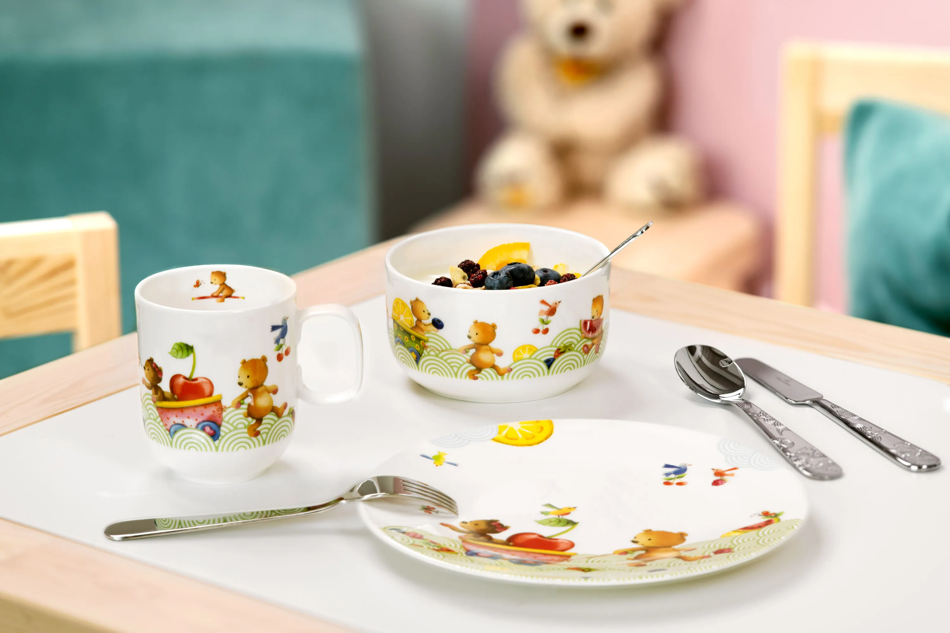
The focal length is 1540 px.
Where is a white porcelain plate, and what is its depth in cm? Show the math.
Location: (592, 503)
Endpoints: (360, 507), (805, 503)
Apparent span = √((805 − 360)² + (507 − 503)²) = 445 px
Actual span ≈ 21.4 cm
Depth = focal length × actual span ÷ apparent span = 1540 × 21.4 ÷ 445 = 74.1 cm
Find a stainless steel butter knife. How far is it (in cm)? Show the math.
Location: (841, 416)
Endpoints: (736, 360), (938, 467)
Apparent span = √((938 − 736)² + (467 − 360)²) = 229 px
Actual span ≈ 12.3 cm
Depth = focal length × actual span ÷ apparent span = 1540 × 12.3 ÷ 229 = 82.7 cm
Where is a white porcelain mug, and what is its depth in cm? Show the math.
Location: (224, 367)
Endpoints: (217, 483), (232, 265)
Apparent span = √((232 − 217)² + (483 − 265)²) = 219 px
Actual span ≈ 10.8 cm
Depth = focal length × actual span ÷ apparent span = 1540 × 10.8 ÷ 219 = 75.9 cm
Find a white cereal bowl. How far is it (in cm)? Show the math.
Location: (496, 315)
Endpoints: (388, 311), (608, 319)
Apparent span = √((608 − 388)² + (319 − 311)²) = 220 px
Actual span ≈ 12.2 cm
Depth = focal length × actual span ÷ apparent span = 1540 × 12.2 ÷ 220 = 85.4 cm
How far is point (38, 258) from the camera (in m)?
1.03
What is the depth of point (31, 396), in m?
0.87
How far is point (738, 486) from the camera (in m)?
0.75
